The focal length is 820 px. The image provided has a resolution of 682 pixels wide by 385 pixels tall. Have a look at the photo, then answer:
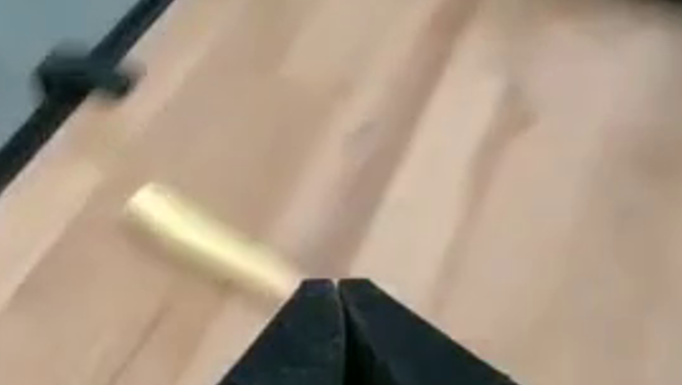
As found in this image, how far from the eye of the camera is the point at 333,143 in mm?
455

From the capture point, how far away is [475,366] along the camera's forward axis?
0.262ft

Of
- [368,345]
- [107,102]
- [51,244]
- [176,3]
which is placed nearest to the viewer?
[368,345]

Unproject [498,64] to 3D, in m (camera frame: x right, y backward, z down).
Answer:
(0.094, -0.508, -0.079)

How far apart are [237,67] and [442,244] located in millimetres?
168

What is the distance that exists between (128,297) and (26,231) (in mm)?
67

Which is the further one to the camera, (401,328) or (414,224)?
(414,224)

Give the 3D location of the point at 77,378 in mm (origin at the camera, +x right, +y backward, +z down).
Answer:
(-117, -351, 83)

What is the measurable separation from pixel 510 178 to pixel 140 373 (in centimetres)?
22.1

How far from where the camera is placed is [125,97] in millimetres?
464

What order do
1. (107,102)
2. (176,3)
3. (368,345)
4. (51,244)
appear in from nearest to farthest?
(368,345), (51,244), (107,102), (176,3)

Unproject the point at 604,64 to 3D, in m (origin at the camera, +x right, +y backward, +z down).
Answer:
(0.160, -0.516, -0.079)

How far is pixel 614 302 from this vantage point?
1.328ft

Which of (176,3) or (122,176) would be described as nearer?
(122,176)

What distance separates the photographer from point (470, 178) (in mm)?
448

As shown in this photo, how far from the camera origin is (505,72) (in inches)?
19.83

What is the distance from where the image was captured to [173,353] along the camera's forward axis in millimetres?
364

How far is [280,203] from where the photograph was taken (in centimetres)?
42.5

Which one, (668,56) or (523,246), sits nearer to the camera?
(523,246)

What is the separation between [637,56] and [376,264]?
23.6cm

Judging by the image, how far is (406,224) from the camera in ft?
1.391

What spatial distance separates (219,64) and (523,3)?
0.208 metres

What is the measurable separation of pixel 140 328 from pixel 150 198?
6.9 cm
